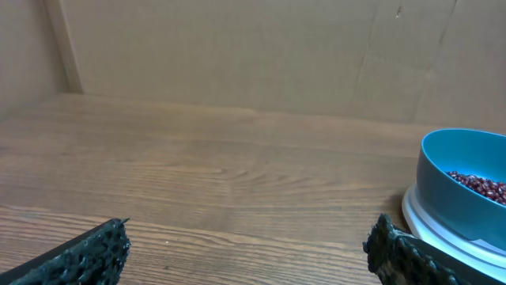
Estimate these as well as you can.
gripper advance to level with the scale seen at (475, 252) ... 4.3 inches.
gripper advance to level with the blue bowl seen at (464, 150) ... 9.0 inches.
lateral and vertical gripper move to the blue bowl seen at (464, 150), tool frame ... Right 11.0 inches, then down 3.3 inches.
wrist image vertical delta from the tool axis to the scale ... Down 5.4 inches.
